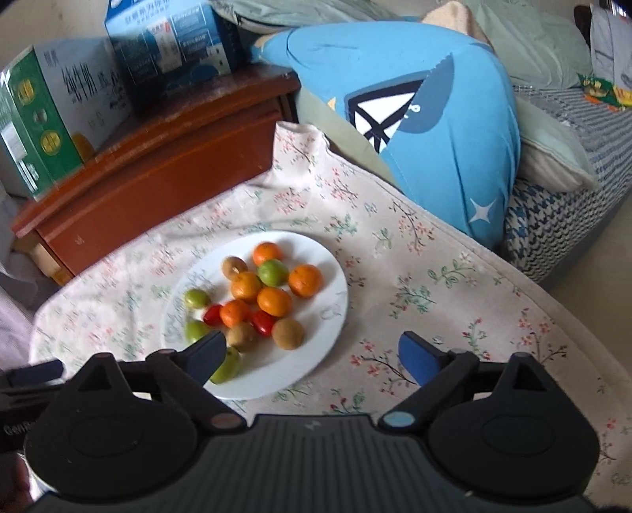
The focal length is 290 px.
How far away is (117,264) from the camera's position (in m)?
0.394

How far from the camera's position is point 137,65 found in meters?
0.416

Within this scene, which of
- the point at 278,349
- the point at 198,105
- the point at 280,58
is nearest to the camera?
the point at 278,349

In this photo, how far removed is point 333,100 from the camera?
0.279 m

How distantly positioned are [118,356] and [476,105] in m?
0.425

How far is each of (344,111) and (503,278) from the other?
8.48 inches

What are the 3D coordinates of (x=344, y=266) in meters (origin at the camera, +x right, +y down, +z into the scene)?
(0.036, 0.001, 0.322)

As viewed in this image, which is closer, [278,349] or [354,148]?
[278,349]

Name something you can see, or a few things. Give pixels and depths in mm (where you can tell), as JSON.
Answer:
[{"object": "boxes", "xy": [79, 91]}, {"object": "fruits", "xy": [273, 302], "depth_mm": 271}]

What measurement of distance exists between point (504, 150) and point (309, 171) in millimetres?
288

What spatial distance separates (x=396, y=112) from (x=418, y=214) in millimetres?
87

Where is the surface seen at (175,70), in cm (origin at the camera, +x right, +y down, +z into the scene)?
(-26.7, -38.3, 44.0)

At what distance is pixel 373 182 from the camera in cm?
27.1

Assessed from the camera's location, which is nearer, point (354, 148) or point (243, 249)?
point (354, 148)

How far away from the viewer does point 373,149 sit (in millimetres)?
262

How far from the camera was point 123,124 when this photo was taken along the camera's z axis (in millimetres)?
406

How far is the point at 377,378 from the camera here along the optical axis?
23.3 centimetres

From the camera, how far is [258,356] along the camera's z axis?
262 mm
